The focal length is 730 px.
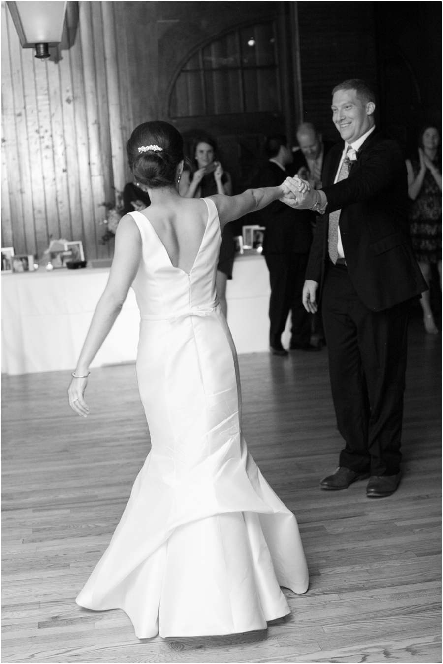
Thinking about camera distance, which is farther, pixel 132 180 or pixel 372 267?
pixel 132 180

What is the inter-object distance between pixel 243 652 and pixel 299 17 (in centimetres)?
743

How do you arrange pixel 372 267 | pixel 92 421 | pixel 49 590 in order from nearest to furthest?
pixel 49 590, pixel 372 267, pixel 92 421

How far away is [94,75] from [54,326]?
133 inches

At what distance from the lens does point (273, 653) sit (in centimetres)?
217

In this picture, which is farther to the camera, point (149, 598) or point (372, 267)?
point (372, 267)

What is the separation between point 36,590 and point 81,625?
12.7 inches

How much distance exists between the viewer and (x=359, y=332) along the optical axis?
331cm

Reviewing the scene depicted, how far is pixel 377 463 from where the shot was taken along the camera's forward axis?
3.39 meters

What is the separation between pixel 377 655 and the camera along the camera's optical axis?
214 centimetres

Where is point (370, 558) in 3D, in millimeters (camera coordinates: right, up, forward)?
(558, -845, 2744)

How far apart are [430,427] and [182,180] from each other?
2857 millimetres

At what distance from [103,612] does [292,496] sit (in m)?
1.18

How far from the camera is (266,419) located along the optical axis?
463 cm

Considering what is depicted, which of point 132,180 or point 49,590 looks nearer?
point 49,590

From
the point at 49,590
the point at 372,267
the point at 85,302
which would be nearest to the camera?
the point at 49,590

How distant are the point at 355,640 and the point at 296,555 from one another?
0.34 meters

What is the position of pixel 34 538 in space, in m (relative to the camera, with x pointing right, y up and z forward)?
(-0.78, -0.86, 3.06)

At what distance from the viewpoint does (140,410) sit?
16.6ft

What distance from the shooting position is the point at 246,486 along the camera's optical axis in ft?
7.48

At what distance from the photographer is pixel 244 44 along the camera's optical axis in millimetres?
8398

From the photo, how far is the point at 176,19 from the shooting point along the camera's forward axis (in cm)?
820

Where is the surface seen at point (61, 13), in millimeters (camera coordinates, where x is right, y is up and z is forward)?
(-1273, 2539, 5859)
